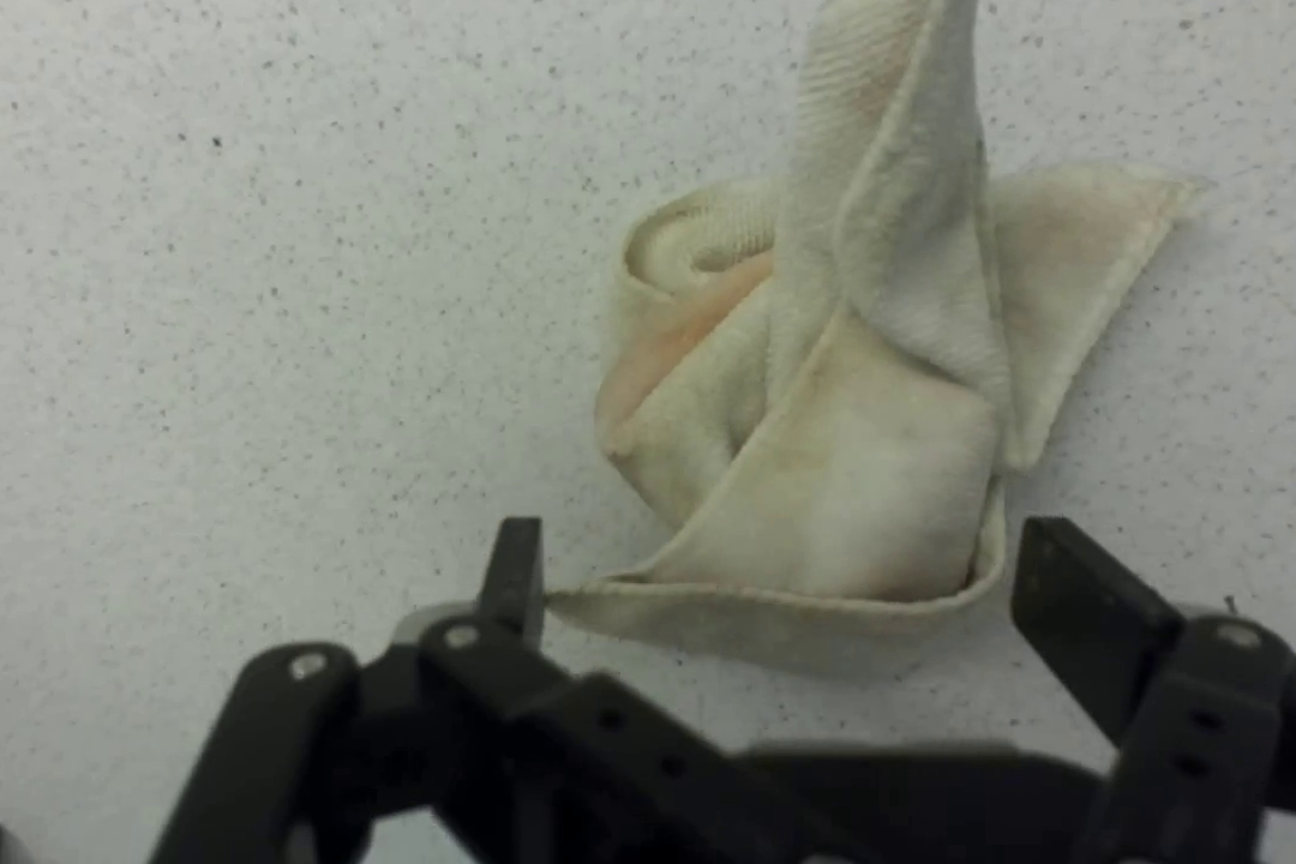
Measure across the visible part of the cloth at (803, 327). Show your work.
True span ≈ 12.1 cm
Endpoints: (626, 237), (1041, 448)
Span in the image = √((1041 − 626)² + (448 − 237)²) = 466 px
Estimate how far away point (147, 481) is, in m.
0.31
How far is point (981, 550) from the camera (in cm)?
21.4
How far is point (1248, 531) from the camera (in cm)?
24.5
